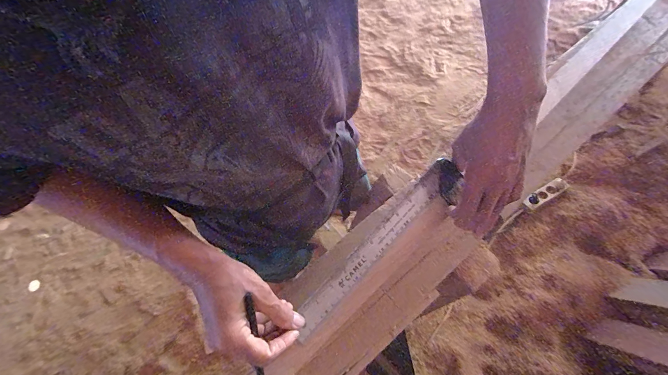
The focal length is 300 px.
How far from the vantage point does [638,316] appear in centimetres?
86.1

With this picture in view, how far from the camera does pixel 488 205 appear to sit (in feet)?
1.193

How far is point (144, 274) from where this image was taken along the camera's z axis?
47.31 inches

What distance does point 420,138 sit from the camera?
1.329m

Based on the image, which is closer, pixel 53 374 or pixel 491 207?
pixel 491 207

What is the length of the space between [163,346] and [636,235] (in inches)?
65.96

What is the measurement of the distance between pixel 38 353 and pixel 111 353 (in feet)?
1.002

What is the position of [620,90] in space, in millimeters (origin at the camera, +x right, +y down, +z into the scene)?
(521, -177, 545)

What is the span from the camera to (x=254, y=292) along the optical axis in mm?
323

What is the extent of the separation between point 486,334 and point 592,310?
0.319 meters

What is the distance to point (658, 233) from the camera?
953mm

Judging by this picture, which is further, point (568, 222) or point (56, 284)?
point (56, 284)

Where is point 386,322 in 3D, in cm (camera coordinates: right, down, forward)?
(7.9, 20.4, 45.3)

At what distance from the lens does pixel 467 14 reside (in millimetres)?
1470

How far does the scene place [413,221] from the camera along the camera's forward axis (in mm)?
390

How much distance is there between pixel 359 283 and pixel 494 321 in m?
0.865

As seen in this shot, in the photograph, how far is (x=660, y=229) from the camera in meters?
0.955

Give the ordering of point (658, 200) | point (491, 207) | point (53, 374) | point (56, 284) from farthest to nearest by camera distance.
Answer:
point (56, 284) → point (53, 374) → point (658, 200) → point (491, 207)

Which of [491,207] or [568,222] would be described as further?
[568,222]

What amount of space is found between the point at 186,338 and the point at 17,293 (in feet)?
2.419

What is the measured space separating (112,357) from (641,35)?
1771 mm

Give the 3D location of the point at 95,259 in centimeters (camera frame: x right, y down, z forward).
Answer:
(-97.8, 29.4, 123.0)

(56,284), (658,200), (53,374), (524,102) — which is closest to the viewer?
(524,102)
